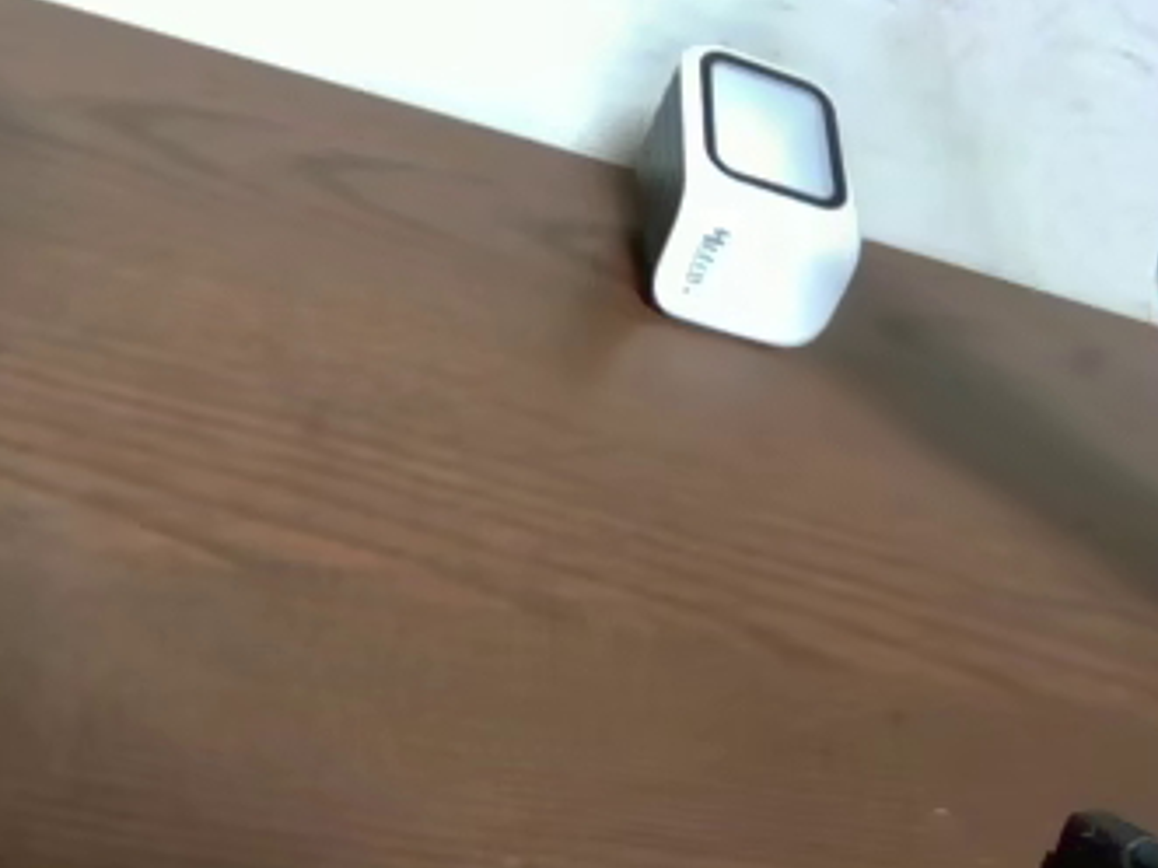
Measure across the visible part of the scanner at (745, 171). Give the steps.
Actual size ≈ 13.6 cm
Endpoints: (745, 57), (745, 337)
Apparent size = 337 - 57 = 280 px
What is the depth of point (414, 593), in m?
0.338
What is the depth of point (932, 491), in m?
0.485
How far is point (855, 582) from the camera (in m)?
0.416
